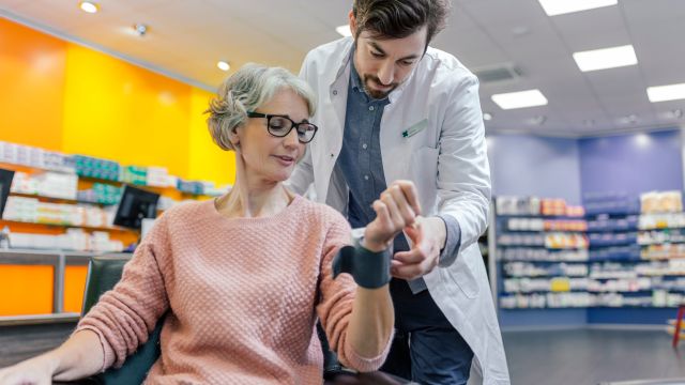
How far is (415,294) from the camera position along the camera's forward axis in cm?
163

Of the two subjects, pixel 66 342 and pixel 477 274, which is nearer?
pixel 66 342

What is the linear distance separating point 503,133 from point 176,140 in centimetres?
615

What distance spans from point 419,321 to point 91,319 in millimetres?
814

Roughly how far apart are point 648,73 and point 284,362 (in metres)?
8.21

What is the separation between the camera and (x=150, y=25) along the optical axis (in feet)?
22.0

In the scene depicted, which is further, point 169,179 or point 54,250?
point 169,179

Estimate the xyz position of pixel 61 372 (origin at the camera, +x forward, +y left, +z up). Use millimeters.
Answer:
(1259, 578, -371)

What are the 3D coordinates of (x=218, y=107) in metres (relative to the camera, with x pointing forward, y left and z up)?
(1.52, 0.31, 0.21)

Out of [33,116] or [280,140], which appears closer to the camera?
[280,140]

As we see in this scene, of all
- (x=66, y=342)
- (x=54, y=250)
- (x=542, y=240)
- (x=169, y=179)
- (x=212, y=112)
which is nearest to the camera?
(x=66, y=342)

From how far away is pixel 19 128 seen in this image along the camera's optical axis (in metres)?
6.53

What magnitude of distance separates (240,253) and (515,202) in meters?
10.3

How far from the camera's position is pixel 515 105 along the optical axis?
32.0 feet

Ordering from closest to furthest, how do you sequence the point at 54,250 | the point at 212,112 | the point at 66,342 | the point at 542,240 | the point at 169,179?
1. the point at 66,342
2. the point at 212,112
3. the point at 54,250
4. the point at 169,179
5. the point at 542,240

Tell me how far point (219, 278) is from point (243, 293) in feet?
0.23

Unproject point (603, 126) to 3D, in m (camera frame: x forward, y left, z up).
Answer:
(11.24, -4.79, 1.21)

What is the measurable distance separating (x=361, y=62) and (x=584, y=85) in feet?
26.2

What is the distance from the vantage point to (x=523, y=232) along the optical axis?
11305 mm

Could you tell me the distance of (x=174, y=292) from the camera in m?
1.42

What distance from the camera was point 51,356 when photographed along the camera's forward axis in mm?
1250

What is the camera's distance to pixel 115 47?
7.45 metres

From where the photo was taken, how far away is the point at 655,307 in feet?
35.8
